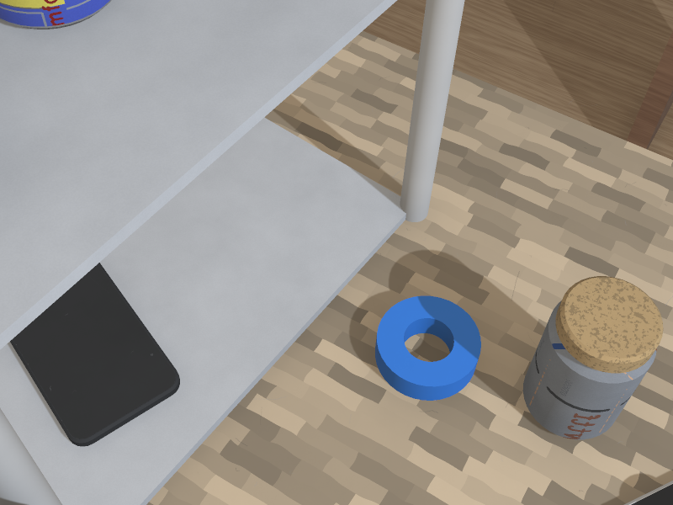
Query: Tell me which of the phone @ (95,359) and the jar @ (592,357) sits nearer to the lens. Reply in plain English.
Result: The jar is in front.
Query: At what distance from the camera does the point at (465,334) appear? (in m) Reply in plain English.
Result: Somewhere near 0.561 meters.
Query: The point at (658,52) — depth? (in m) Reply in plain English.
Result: It's about 2.069 meters away.
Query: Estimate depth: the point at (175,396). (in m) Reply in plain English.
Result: The point at (175,396) sits about 0.544 meters away.
